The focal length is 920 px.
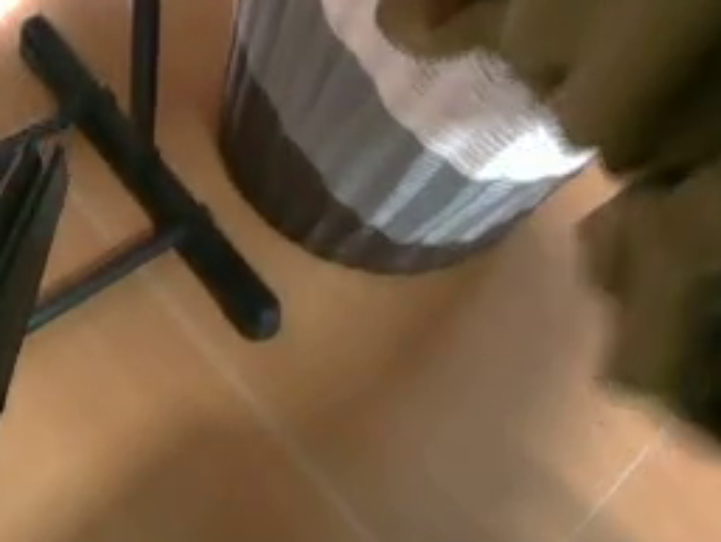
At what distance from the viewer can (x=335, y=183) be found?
0.740 m

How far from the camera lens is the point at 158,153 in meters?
0.893

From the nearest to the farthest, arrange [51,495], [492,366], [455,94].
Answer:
1. [455,94]
2. [51,495]
3. [492,366]

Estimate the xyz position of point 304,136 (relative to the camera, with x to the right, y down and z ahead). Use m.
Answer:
(-0.045, -0.109, 0.726)

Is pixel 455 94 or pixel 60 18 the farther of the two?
pixel 60 18

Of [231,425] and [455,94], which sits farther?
[231,425]

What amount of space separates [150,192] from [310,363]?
0.715 ft

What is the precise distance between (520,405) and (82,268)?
42.2cm

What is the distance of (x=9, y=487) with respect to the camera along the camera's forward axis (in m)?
0.725

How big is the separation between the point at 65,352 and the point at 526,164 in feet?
1.401

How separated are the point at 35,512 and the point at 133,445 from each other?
0.092m

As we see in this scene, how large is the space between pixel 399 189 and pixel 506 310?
266mm

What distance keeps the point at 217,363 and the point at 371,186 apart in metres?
0.228

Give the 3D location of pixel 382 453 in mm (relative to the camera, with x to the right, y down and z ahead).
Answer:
(20, 158, 816)

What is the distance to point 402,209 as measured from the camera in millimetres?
720

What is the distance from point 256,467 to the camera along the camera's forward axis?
2.567 feet

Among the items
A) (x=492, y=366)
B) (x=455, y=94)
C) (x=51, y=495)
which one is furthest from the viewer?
(x=492, y=366)

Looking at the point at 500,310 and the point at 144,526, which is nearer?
the point at 144,526

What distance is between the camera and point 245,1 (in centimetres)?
72.2

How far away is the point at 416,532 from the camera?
0.791 meters

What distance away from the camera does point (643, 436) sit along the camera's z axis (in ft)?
2.894

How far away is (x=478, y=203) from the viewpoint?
0.690m

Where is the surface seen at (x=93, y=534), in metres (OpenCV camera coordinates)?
(-0.209, 0.206, 0.725)
